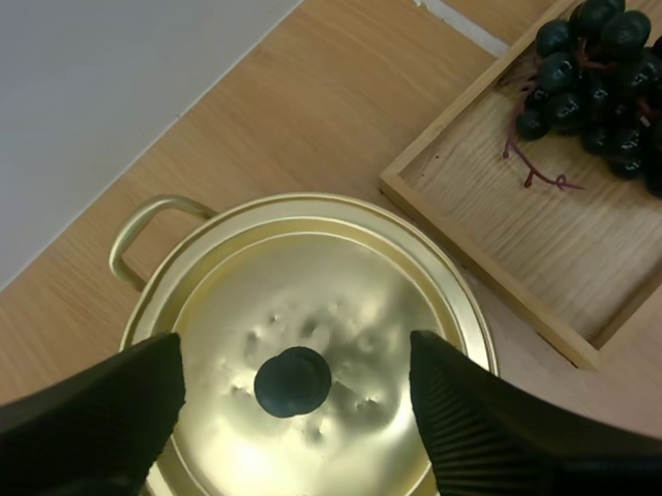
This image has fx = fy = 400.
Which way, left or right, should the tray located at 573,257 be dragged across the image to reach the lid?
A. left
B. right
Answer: A.
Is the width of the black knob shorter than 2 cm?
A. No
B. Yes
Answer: A.
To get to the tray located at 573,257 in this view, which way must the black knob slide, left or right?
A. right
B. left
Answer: A.
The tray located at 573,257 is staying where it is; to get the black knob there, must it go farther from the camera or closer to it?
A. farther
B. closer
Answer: A.
